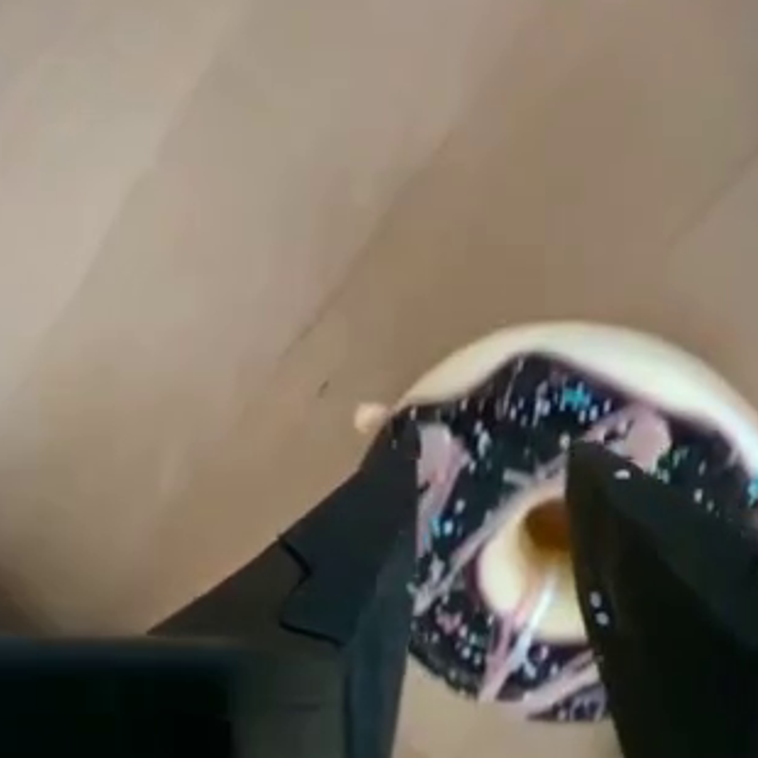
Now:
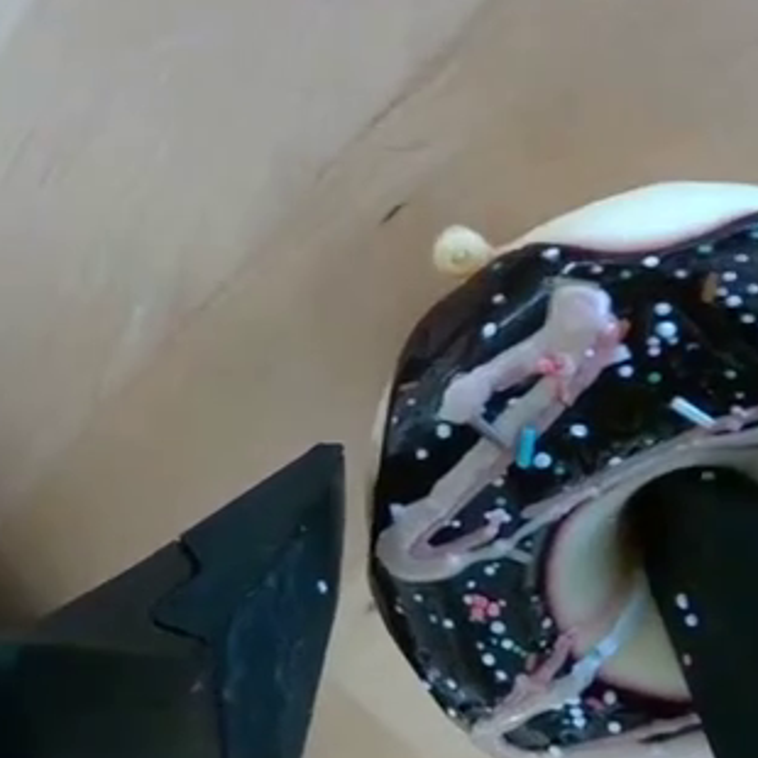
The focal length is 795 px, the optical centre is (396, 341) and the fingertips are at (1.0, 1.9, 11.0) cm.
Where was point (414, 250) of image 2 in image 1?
[339, 413]
